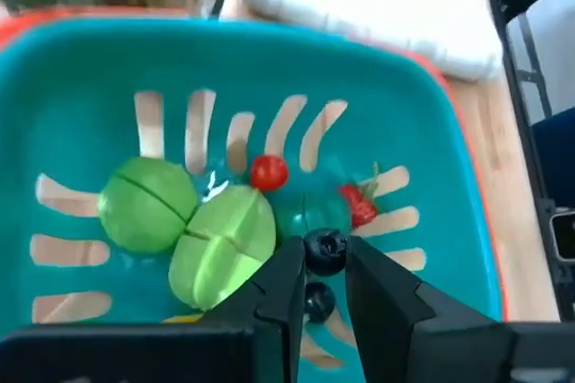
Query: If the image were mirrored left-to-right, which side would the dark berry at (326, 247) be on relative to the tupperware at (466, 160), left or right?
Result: right
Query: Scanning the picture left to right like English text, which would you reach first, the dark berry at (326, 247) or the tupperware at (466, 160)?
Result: the dark berry
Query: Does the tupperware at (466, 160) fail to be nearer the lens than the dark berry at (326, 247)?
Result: yes
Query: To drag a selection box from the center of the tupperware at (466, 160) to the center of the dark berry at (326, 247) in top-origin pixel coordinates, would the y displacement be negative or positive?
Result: positive
